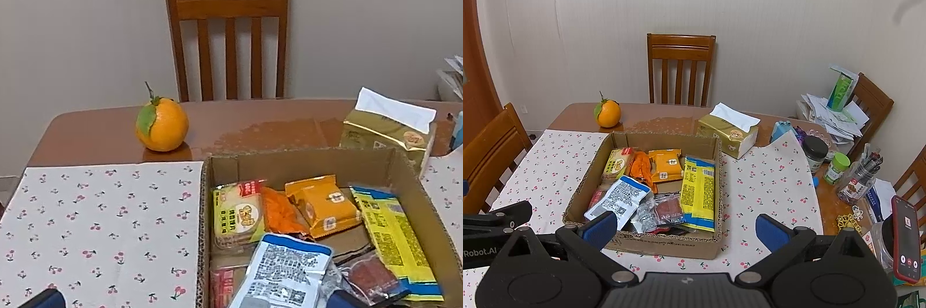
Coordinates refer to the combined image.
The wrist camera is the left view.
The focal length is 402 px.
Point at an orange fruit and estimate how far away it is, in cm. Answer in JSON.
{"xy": [162, 124], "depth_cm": 56.8}
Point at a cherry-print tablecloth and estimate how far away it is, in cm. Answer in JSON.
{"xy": [104, 234], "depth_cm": 48.9}
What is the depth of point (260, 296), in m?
0.35
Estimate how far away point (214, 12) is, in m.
1.13
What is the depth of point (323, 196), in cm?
45.2
